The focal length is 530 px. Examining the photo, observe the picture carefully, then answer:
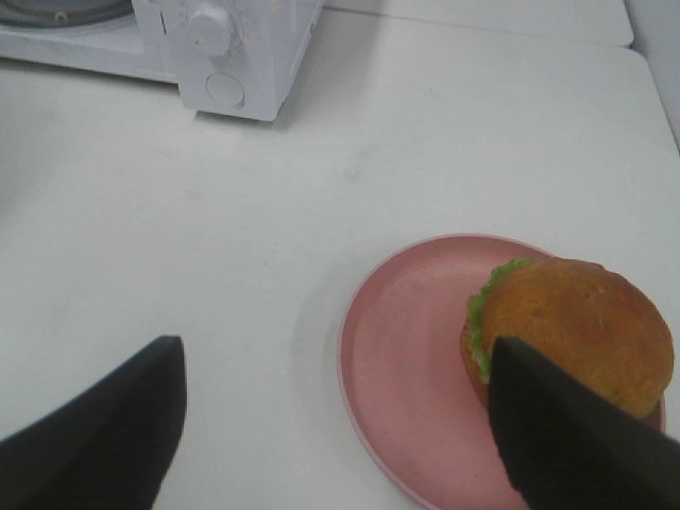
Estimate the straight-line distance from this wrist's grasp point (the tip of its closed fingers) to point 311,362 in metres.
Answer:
0.26

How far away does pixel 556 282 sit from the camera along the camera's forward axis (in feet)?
0.95

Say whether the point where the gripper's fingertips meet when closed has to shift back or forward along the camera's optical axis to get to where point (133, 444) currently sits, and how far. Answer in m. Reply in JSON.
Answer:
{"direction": "back", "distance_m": 0.030}

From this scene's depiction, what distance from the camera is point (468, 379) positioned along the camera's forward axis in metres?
0.37

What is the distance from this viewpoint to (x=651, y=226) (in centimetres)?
47.2

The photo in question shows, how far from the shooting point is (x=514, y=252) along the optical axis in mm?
411

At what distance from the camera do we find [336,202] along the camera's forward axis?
473mm

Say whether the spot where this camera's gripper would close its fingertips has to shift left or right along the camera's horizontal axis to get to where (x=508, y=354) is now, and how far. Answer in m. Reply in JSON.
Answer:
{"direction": "right", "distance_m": 0.035}

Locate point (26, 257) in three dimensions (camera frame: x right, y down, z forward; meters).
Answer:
(-0.249, 0.018, 0.424)

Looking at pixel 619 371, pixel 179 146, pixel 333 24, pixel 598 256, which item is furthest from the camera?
pixel 333 24

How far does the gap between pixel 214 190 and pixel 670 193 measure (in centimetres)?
42.2

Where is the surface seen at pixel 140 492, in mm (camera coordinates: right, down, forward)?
(-35, 46, 95)

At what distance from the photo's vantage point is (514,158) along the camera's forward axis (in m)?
0.52

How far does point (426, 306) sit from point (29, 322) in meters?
0.29

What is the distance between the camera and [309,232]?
45.0 centimetres

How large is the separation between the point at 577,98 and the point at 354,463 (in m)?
0.46

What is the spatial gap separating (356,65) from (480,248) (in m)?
0.29

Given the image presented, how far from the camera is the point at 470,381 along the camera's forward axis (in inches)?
14.47

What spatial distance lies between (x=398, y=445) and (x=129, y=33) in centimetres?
45.2

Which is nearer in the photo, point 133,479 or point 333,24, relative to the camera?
point 133,479

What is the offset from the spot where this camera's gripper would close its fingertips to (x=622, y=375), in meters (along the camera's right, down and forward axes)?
(0.138, 0.038, 0.142)

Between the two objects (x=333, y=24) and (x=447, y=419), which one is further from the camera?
(x=333, y=24)

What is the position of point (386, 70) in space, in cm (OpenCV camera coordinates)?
(5.2, -18.5, 60.1)

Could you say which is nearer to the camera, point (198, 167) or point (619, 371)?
point (619, 371)

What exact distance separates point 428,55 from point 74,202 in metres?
0.41

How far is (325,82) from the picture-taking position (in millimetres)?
582

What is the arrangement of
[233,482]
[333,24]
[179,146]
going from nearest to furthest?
[233,482]
[179,146]
[333,24]
